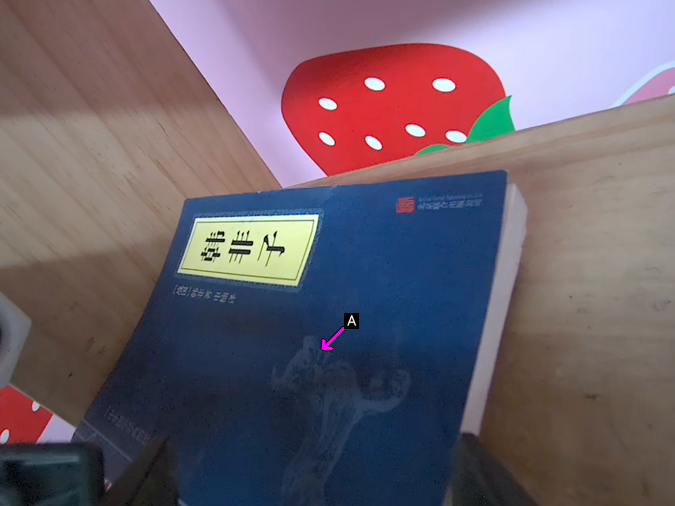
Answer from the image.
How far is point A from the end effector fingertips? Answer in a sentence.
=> I'd put it at 1.8 inches.
